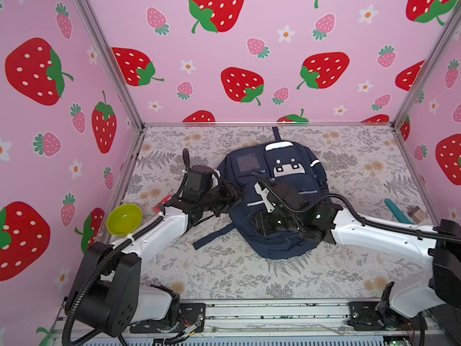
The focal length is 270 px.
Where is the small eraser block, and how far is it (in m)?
(418, 215), 0.934 m
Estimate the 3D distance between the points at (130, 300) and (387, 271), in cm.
74.1
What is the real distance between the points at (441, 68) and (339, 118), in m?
0.42
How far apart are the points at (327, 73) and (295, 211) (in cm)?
69.2
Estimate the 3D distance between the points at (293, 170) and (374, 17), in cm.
58.9
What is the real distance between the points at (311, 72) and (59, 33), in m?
0.85
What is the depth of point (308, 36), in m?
0.97
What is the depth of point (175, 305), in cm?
66.2
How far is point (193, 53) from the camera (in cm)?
101.9
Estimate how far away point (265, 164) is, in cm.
101.7
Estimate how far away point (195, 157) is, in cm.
112.3
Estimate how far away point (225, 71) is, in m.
1.08
